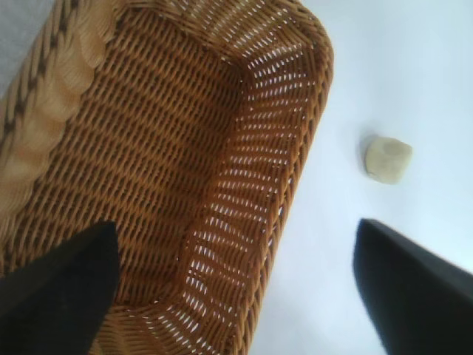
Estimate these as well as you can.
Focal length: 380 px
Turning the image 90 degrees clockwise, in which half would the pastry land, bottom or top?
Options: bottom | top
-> bottom
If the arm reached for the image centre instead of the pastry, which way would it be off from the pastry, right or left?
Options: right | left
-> left
